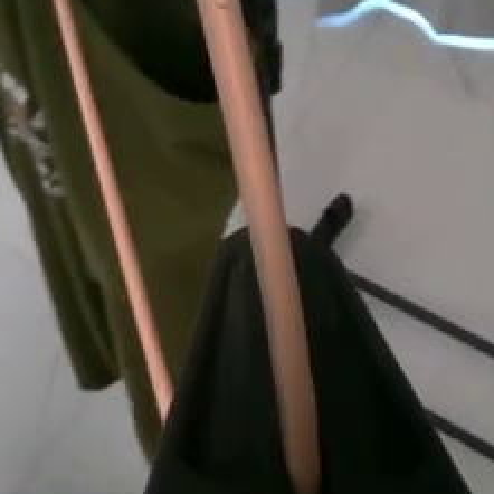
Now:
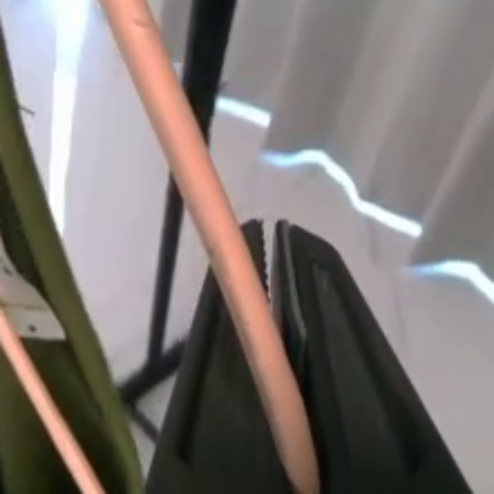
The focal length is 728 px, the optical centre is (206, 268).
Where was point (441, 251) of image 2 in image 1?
out of view
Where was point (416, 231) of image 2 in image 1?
out of view
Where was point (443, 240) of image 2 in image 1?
out of view
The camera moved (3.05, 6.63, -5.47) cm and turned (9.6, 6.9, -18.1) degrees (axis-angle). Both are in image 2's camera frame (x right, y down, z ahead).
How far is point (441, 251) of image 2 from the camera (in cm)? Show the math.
Same point in image 1: out of view, so can't triangulate
Depth by eye ≈ 144.5 cm
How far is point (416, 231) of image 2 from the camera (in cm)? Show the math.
Same point in image 1: out of view, so can't triangulate
Depth by eye ≈ 150.2 cm
